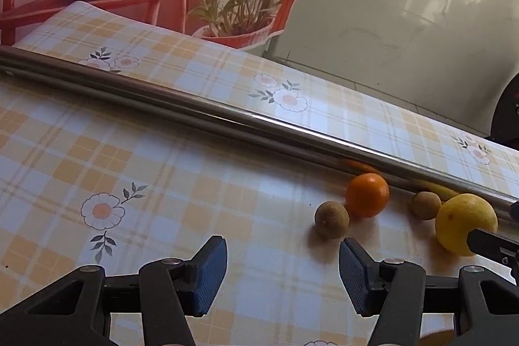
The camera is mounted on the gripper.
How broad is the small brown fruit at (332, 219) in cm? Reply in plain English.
The width across the small brown fruit at (332, 219) works out to 2.5 cm.

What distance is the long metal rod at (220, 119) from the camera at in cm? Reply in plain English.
The z-distance from the camera to the long metal rod at (220, 119) is 30.1 cm.

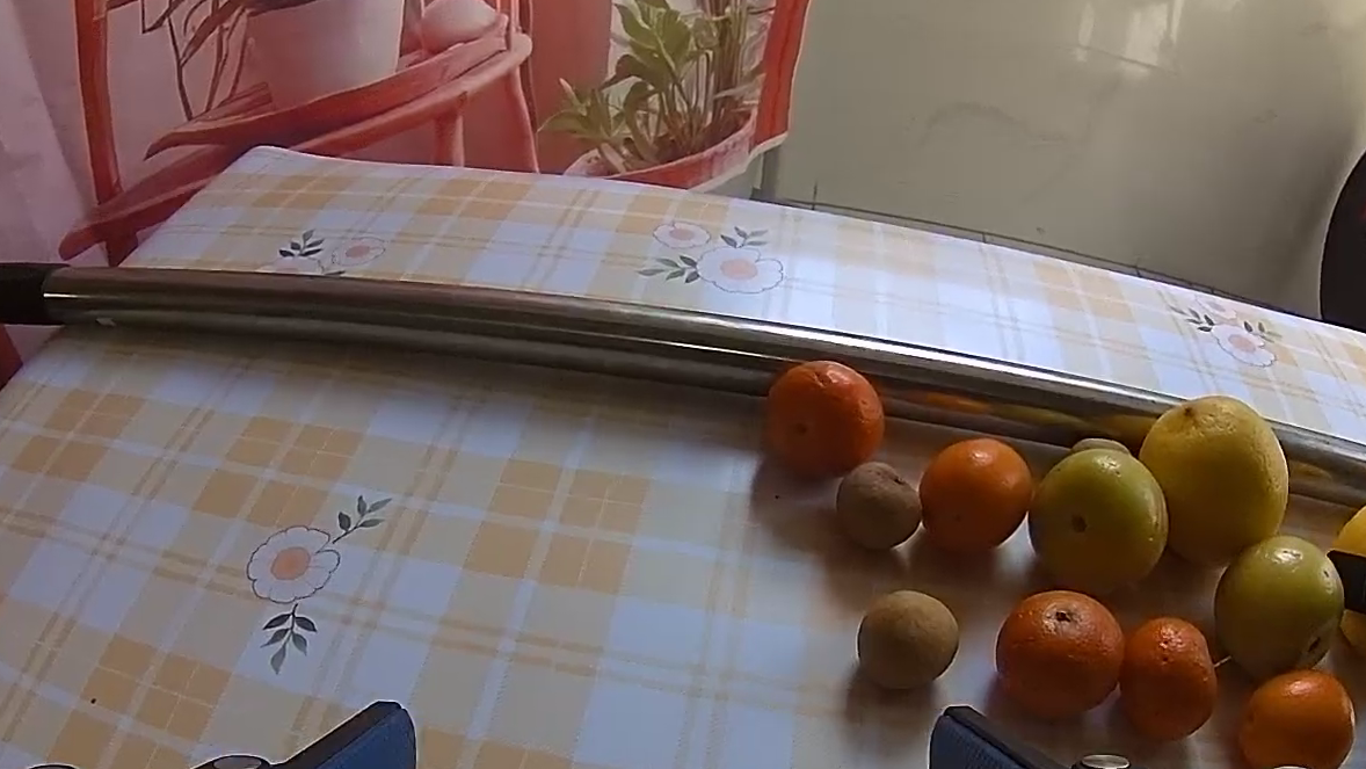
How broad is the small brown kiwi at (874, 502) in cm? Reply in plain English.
The width across the small brown kiwi at (874, 502) works out to 2.6 cm.

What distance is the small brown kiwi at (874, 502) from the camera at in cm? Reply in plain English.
The z-distance from the camera to the small brown kiwi at (874, 502) is 25.7 cm.

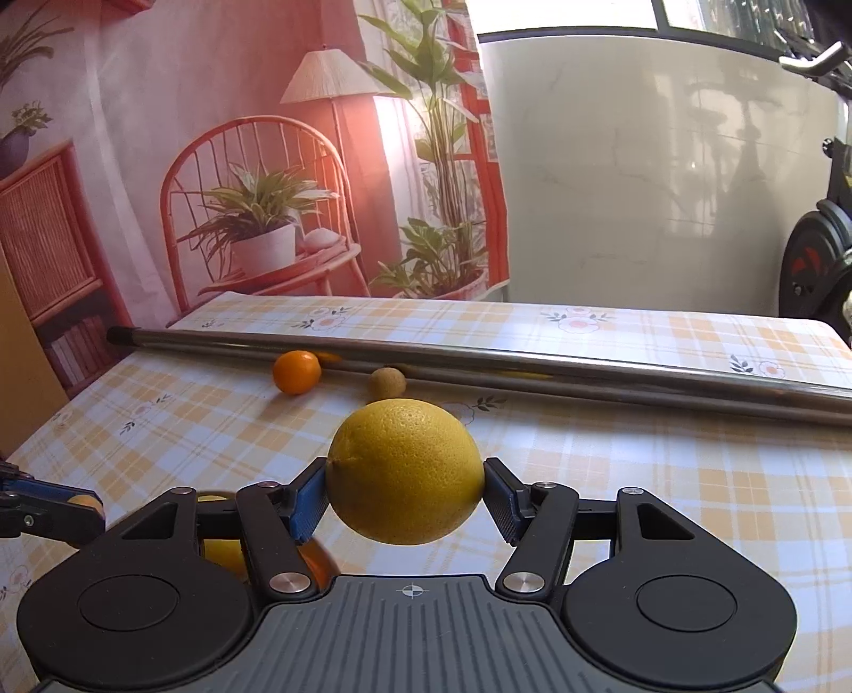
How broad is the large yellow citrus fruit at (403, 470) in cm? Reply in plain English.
The width across the large yellow citrus fruit at (403, 470) works out to 4.7 cm.

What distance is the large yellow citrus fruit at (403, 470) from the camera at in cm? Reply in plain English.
The z-distance from the camera to the large yellow citrus fruit at (403, 470) is 10.8 cm.

